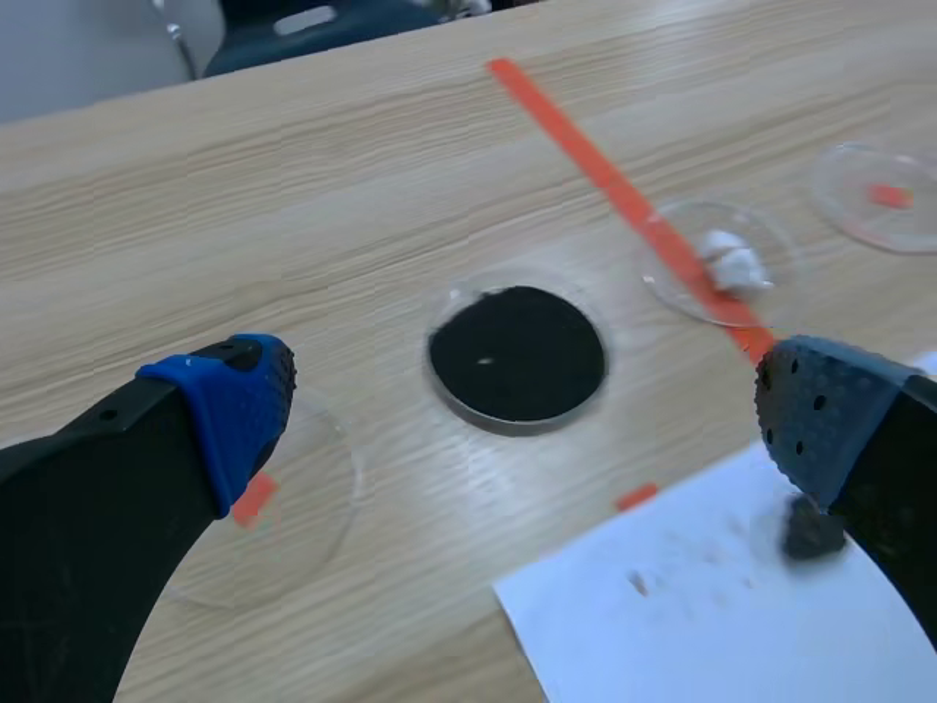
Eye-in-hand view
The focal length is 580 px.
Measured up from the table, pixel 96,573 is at 16 cm.
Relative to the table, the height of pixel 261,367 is 14 cm.
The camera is 23 cm above the table.
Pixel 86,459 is 17 cm above the table.
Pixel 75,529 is 16 cm above the table.
